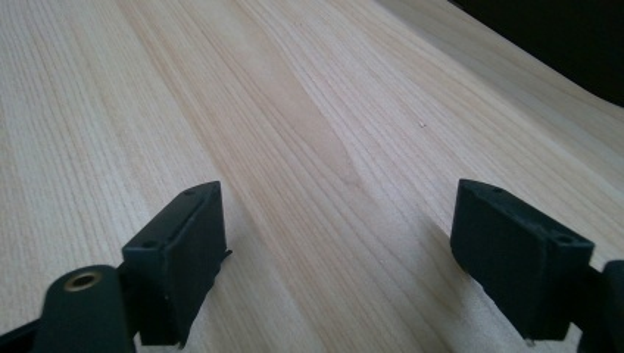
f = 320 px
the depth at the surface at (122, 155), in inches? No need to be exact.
5 inches
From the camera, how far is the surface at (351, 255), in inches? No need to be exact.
4 inches
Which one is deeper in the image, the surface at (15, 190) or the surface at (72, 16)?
the surface at (72, 16)
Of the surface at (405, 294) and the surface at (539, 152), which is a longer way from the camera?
the surface at (539, 152)
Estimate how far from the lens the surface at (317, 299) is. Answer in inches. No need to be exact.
4 inches
